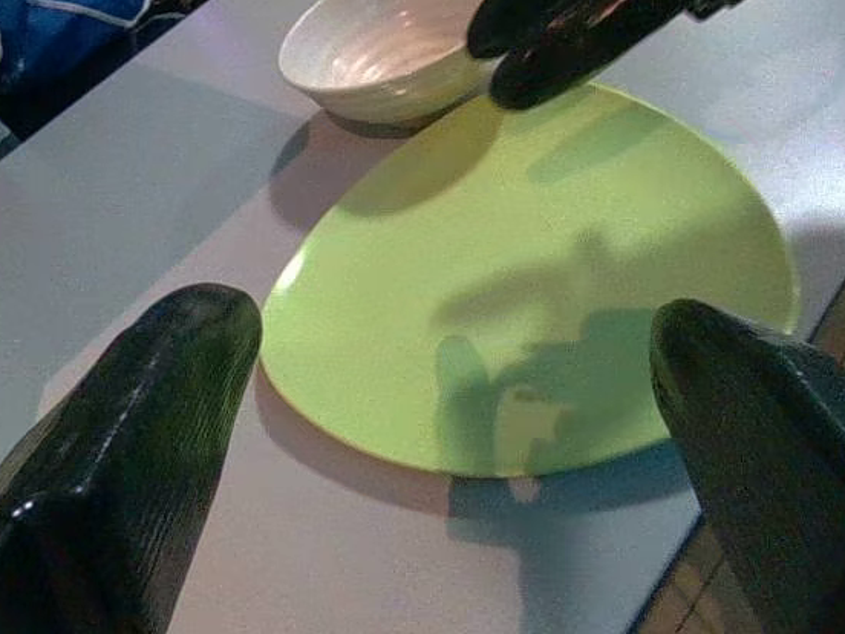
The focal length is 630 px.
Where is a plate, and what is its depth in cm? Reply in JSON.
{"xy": [545, 284], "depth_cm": 27.1}
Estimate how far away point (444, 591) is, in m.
0.20
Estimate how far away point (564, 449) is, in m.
0.21
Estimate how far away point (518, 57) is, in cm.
20.9
